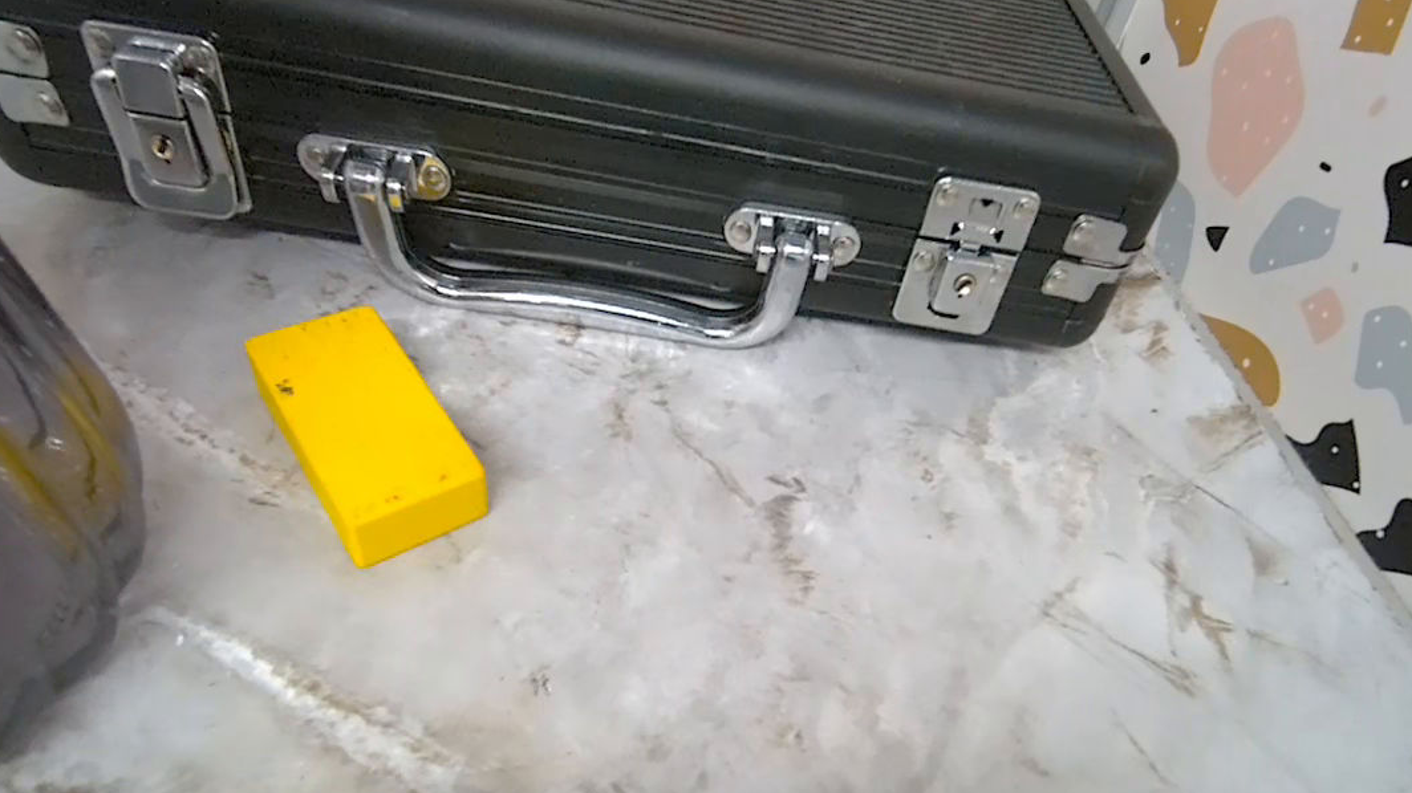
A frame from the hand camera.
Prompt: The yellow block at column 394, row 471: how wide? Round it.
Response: I'd put it at 3 centimeters.

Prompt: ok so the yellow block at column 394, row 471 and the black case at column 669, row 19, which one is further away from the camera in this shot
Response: The black case sits farther back.

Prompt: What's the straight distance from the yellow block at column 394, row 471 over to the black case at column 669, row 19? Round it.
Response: Somewhere around 12 centimeters.

